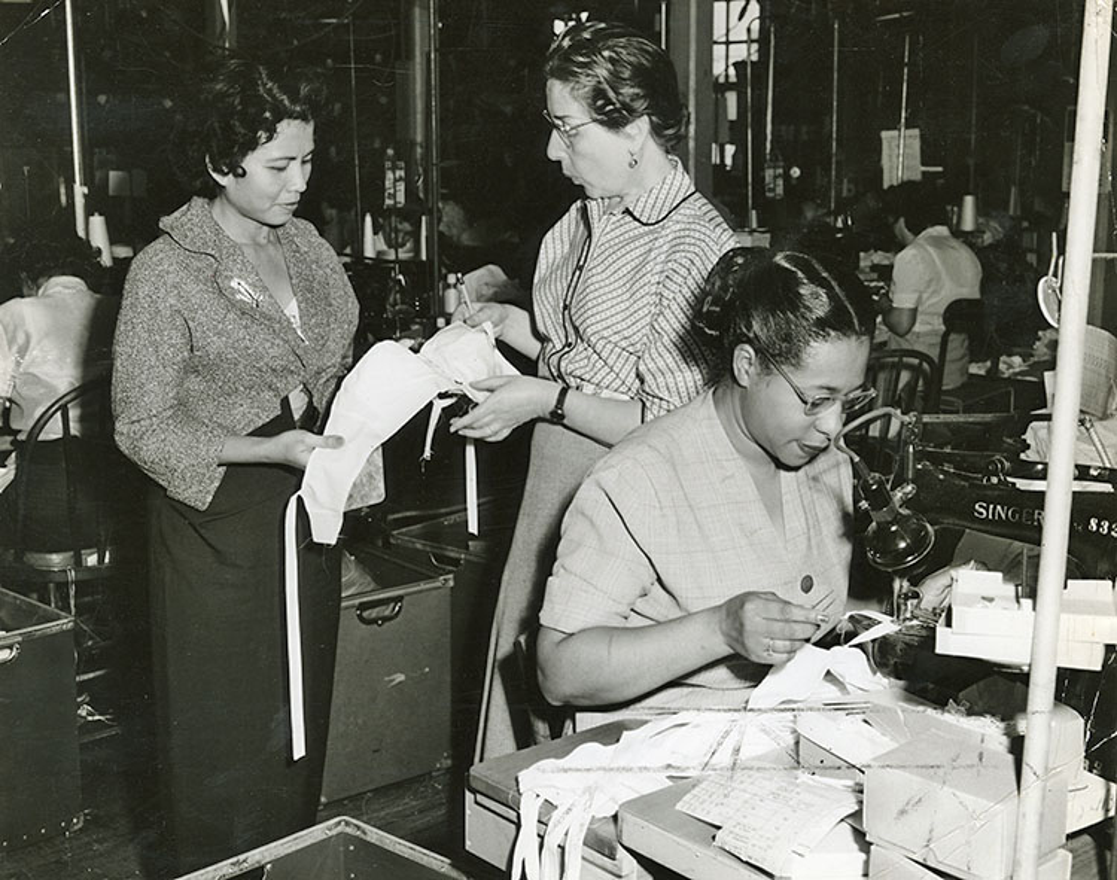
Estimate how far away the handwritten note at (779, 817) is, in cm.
129.9
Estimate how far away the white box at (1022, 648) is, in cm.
137.9
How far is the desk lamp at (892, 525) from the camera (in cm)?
175.1
